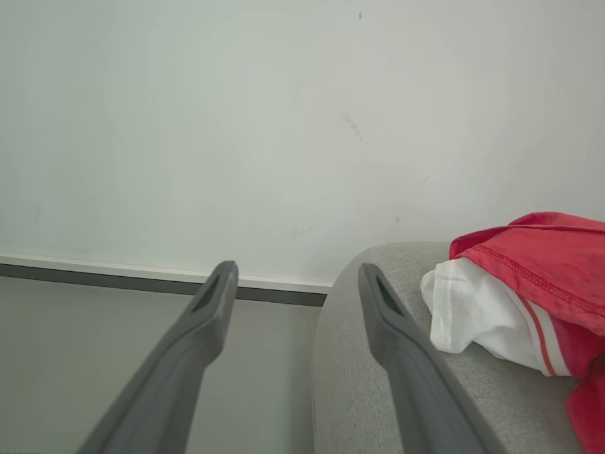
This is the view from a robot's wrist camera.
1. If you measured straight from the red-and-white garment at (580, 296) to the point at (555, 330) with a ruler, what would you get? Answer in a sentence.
The point at (555, 330) lies at a distance from the red-and-white garment at (580, 296) of about 2.7 centimeters.
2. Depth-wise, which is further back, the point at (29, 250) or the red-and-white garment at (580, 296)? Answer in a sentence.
Depth comparison of the point at (29, 250) and the red-and-white garment at (580, 296): the farther is the point at (29, 250).
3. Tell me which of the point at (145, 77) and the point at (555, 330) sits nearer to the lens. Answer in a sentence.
Measured from the camera, the closer of the point at (145, 77) and the point at (555, 330) is the point at (555, 330).
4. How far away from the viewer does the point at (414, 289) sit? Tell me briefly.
The point at (414, 289) sits 30.5 centimeters from the camera.
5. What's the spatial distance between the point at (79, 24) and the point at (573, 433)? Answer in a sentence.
The distance separating the point at (79, 24) and the point at (573, 433) is roughly 75.1 centimeters.
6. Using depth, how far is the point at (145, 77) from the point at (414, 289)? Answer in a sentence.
Measured point to point, the point at (145, 77) and the point at (414, 289) are 53.1 centimeters apart.
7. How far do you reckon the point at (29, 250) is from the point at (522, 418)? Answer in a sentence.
A straight line from the point at (29, 250) to the point at (522, 418) would be 91.1 centimeters long.
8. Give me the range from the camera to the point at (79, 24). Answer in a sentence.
The photo places the point at (79, 24) at a depth of 48.5 centimeters.
